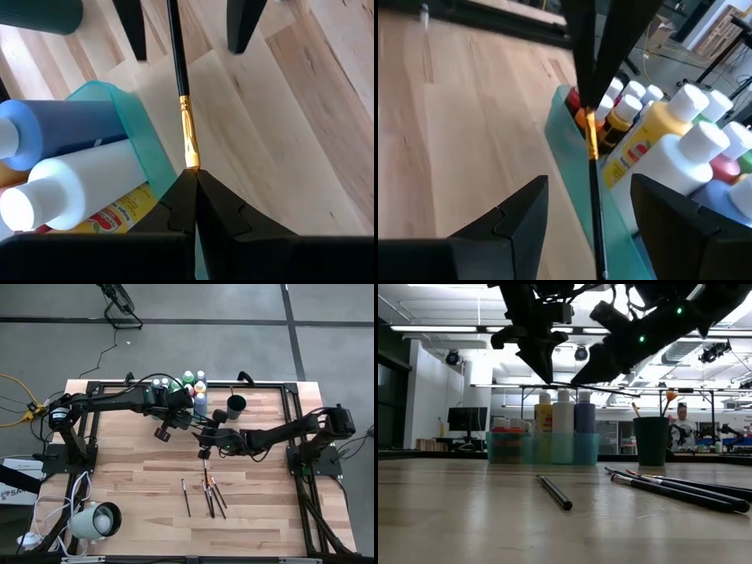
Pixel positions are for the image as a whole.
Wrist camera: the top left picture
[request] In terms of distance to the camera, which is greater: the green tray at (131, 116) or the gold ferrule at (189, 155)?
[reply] The green tray, by depth.
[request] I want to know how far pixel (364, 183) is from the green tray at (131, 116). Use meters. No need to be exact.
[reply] About 0.22 m, straight-line.
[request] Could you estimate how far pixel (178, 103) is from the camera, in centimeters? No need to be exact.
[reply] It's 27 cm away.
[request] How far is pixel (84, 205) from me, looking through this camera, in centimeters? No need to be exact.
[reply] Estimated at 16 cm.
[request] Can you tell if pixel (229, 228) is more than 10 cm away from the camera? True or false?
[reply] False
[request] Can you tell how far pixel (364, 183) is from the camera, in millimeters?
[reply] 231 mm or so.
